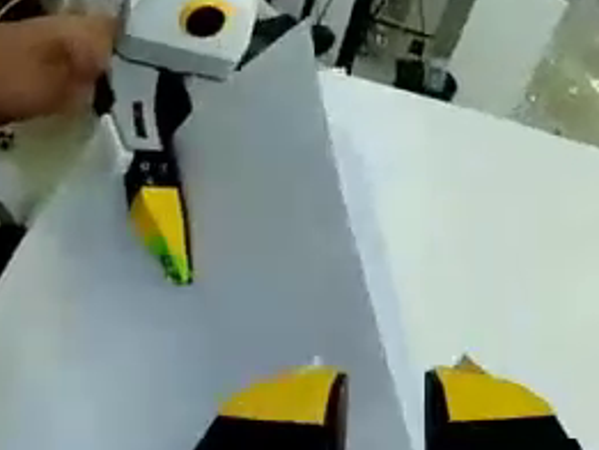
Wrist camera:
Between the surface at [572, 122] and the surface at [395, 8], the distance is 1415 mm.
The surface at [67, 180] and the surface at [239, 214] differ in depth, and the closer of them is the surface at [239, 214].
Of the surface at [572, 122] and the surface at [214, 95], the one farther from the camera is the surface at [572, 122].
Measured from the camera, the farther of the surface at [216, 311] and the surface at [395, 8] is the surface at [395, 8].
The camera sees the surface at [276, 95] at a depth of 210 mm.
A straight line from the surface at [239, 214] to the surface at [67, 180] would be 220 mm long.
